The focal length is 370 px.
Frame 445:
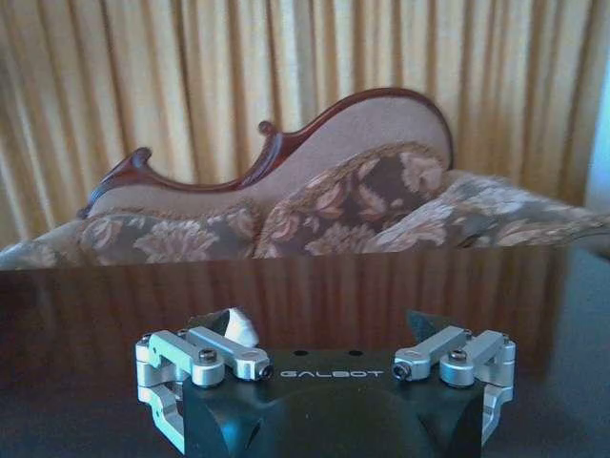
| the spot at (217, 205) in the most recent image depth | 5.2ft |
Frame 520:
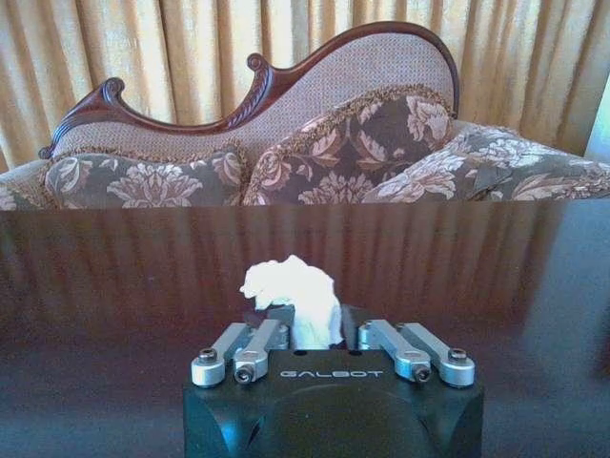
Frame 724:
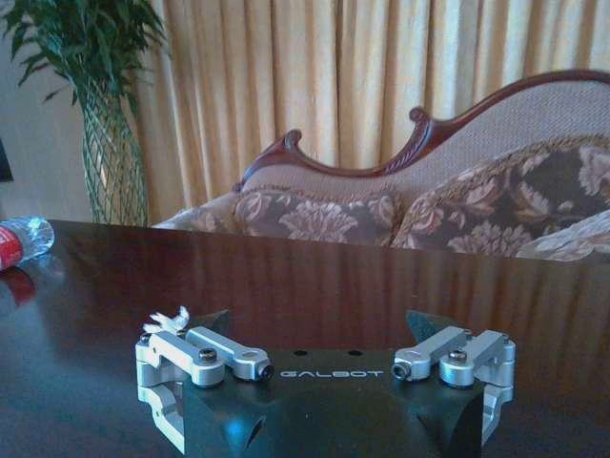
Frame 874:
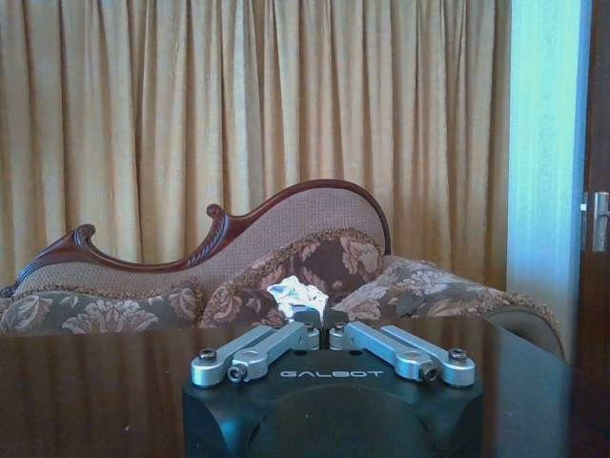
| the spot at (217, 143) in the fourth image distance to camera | 7.0ft |
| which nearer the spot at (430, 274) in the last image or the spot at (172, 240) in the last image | the spot at (430, 274) in the last image |
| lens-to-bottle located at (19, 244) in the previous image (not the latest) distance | 1.7ft |
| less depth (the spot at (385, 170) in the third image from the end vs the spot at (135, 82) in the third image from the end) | the spot at (385, 170) in the third image from the end |
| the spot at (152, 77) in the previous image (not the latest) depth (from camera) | 8.1ft |
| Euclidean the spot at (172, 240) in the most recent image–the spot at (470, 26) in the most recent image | 7.5ft |
